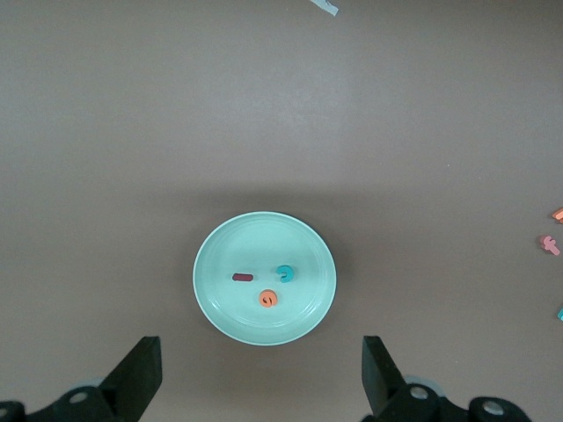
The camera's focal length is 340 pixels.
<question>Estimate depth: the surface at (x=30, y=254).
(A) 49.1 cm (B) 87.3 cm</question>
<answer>A</answer>
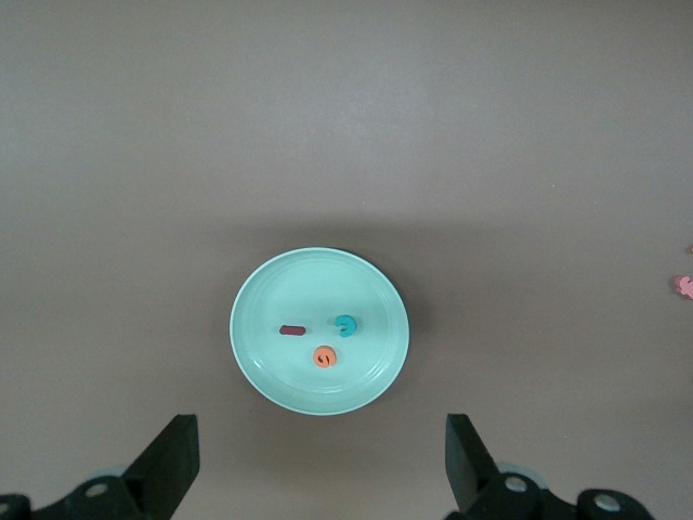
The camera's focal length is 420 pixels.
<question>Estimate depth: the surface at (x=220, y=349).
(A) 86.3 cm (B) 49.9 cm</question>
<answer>B</answer>
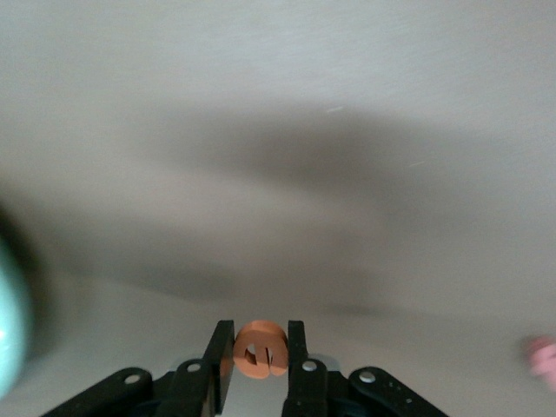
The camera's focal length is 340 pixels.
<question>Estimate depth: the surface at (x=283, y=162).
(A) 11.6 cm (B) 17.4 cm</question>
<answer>B</answer>
